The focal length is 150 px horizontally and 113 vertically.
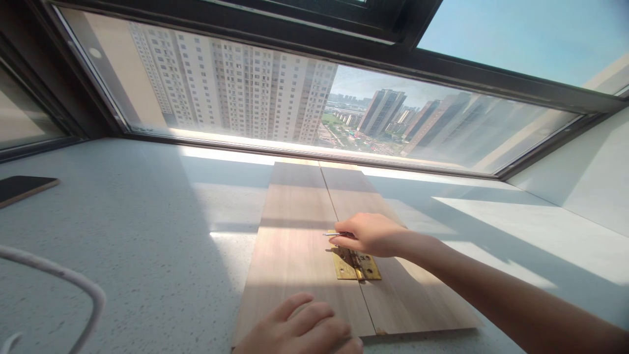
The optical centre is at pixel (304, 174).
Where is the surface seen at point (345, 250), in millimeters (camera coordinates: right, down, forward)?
(74, 181, 276)

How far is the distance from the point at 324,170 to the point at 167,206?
0.438 meters

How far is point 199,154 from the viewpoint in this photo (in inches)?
21.64

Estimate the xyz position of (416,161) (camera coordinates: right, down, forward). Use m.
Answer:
(0.602, -0.095, 0.821)

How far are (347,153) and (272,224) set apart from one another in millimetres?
617

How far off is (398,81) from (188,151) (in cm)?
77.4

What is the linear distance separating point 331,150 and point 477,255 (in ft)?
2.075

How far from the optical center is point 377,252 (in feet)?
0.698

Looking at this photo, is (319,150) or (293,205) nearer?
(293,205)

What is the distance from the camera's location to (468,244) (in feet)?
1.210

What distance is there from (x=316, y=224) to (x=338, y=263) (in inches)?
3.75

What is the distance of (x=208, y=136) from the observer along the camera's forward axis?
0.631 m

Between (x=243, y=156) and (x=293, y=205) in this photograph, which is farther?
(x=243, y=156)

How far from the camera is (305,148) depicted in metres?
0.729

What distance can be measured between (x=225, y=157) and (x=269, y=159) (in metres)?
0.156

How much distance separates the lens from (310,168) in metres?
0.553

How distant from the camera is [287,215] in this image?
1.098ft

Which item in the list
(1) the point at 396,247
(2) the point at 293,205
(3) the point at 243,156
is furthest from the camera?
(3) the point at 243,156

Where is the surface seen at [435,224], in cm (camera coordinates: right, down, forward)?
(35.6, 17.8, 41.5)

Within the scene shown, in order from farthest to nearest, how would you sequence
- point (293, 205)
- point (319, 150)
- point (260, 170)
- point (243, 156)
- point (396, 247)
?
1. point (319, 150)
2. point (243, 156)
3. point (260, 170)
4. point (293, 205)
5. point (396, 247)

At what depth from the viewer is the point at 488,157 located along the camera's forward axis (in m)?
0.878

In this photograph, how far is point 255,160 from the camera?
0.560 m
